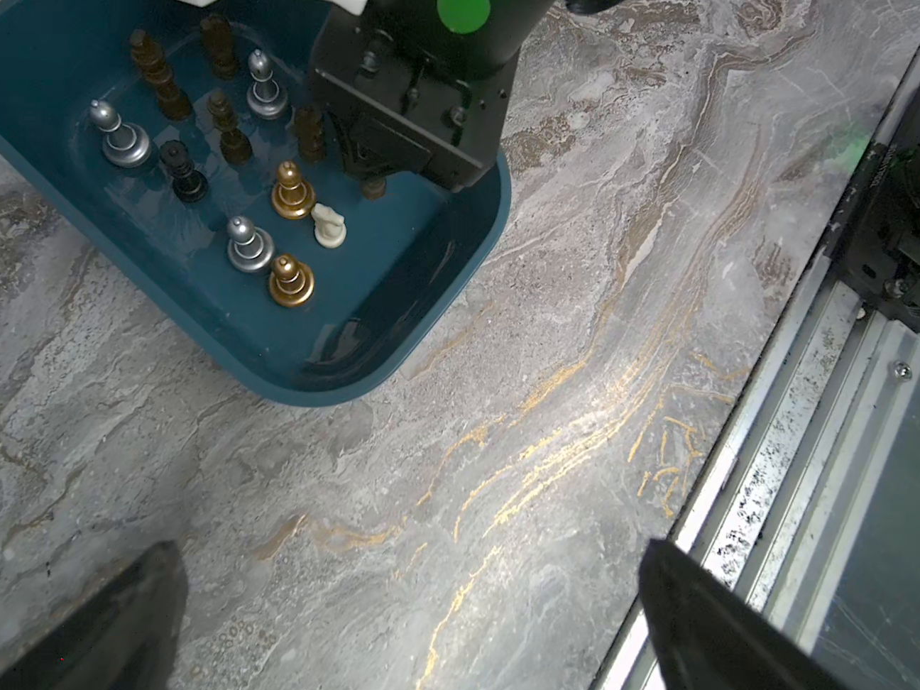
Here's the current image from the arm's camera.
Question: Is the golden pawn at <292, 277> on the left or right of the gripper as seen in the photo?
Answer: left

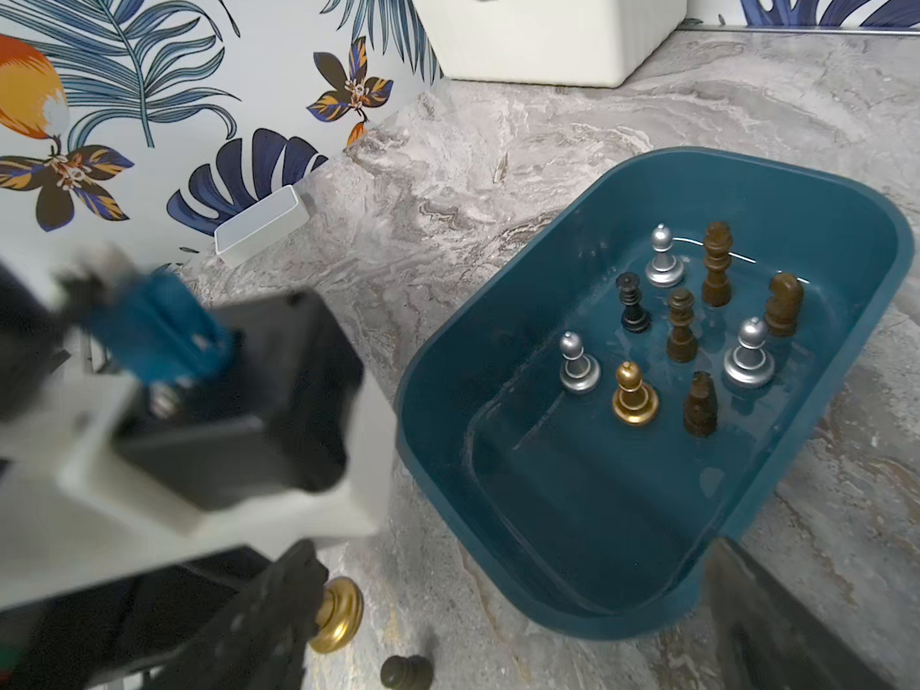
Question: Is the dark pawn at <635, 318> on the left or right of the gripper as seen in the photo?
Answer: right

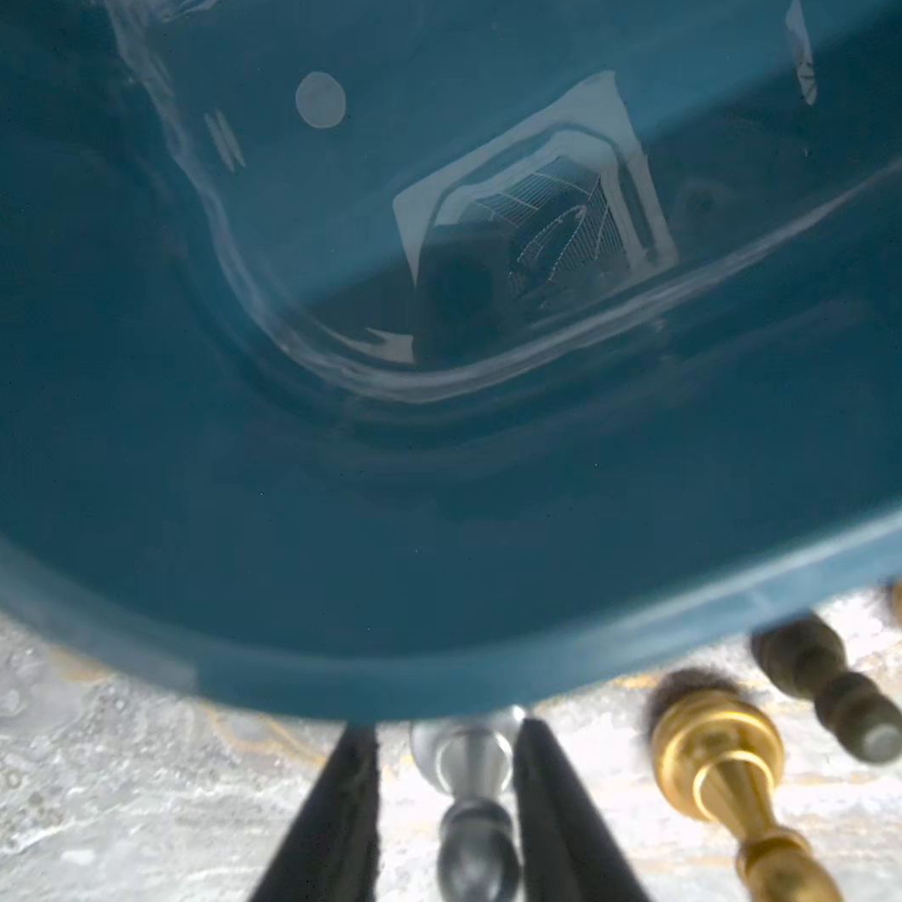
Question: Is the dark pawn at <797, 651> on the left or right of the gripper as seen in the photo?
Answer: right

